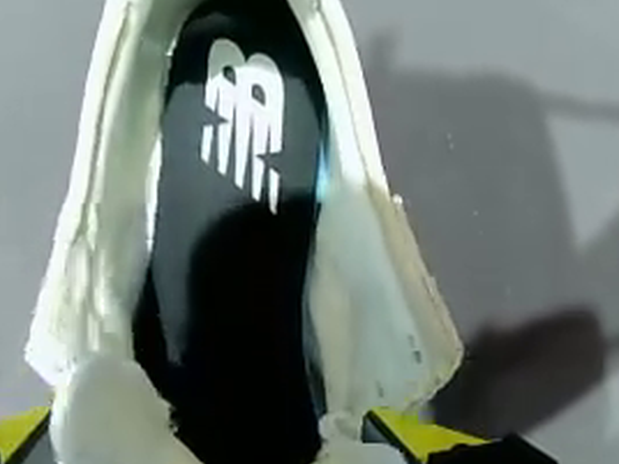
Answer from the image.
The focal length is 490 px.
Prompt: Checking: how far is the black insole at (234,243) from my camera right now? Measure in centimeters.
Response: 17.2 centimeters.

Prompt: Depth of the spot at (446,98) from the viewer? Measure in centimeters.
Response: 22.0 centimeters.

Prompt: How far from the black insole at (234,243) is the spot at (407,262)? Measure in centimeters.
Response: 8.0 centimeters.

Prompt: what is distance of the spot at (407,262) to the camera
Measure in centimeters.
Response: 10.9 centimeters.

